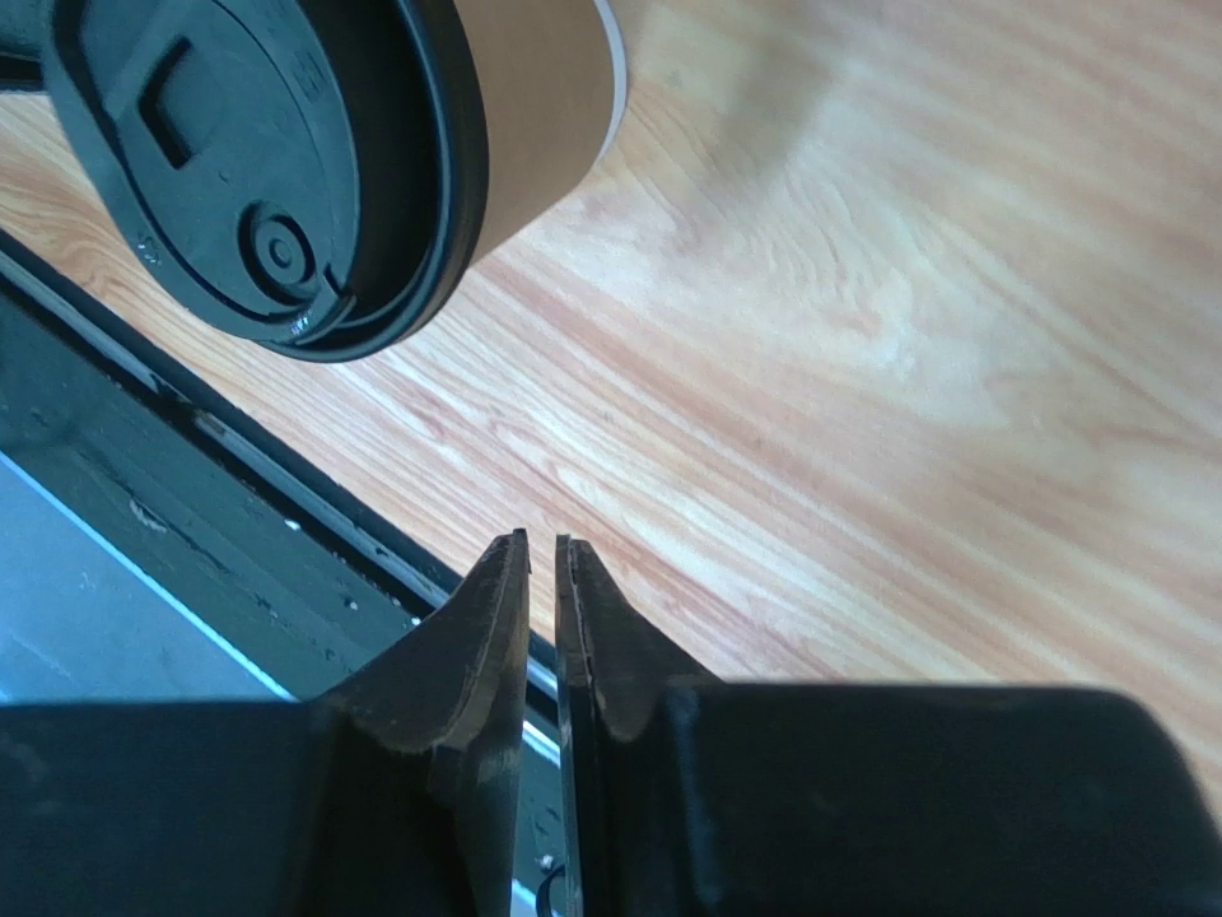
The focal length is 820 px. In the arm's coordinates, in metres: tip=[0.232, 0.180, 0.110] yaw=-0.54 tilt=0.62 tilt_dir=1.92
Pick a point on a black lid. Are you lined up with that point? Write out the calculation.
Black lid: at (273, 119)
Going straight down, the gripper lands at: (718, 362)
Gap right in the picture: about -0.049 m
Gap up in the picture: about 0.071 m
Picture right, in the arm's axes = (cos(yaw), sin(yaw)) = (cos(-0.54), sin(-0.54)) = (0.858, -0.514)
Picture up, in the arm's axes = (-sin(yaw), cos(yaw)) = (0.514, 0.858)
Move = gap right * picture right + gap up * picture up = -0.049 * (0.858, -0.514) + 0.071 * (0.514, 0.858) = (-0.006, 0.086) m
New position = tip + move = (0.232, 0.180) + (-0.006, 0.086) = (0.226, 0.266) m
Distance to move = sqrt((-0.006)^2 + 0.086^2) = 0.086 m
Lined up (within 0.02 m)? 0.086 >= 0.02, so no
